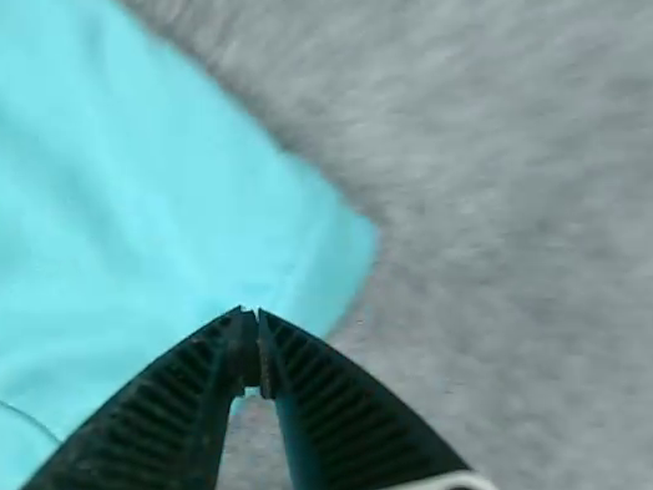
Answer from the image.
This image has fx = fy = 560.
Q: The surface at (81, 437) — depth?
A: 0.088 metres
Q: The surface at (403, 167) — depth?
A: 0.199 metres
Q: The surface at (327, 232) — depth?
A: 0.198 metres
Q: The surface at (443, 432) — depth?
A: 0.234 metres
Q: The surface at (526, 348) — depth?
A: 0.234 metres
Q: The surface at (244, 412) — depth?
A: 0.208 metres
